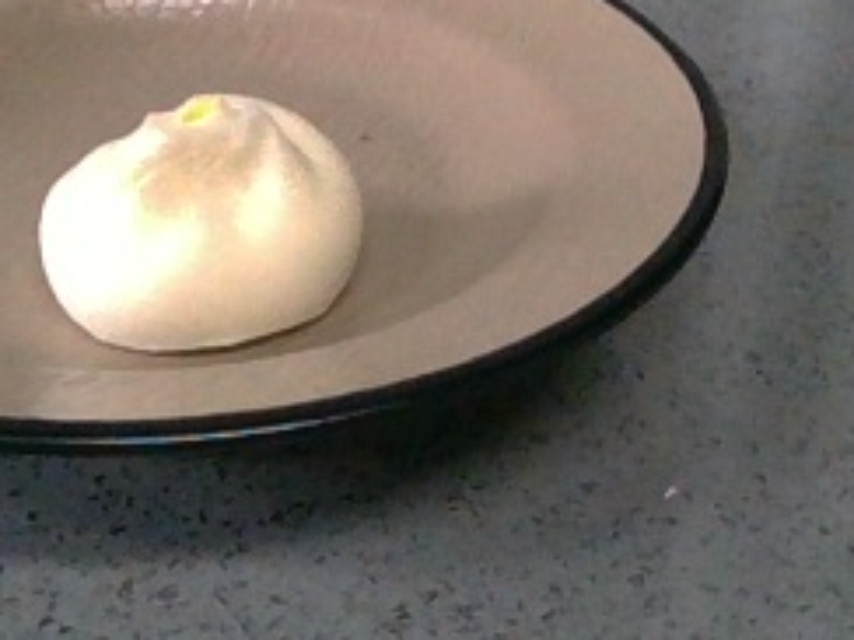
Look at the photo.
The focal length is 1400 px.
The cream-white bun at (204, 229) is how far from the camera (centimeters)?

24.1 cm

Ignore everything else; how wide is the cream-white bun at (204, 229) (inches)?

2.3 in

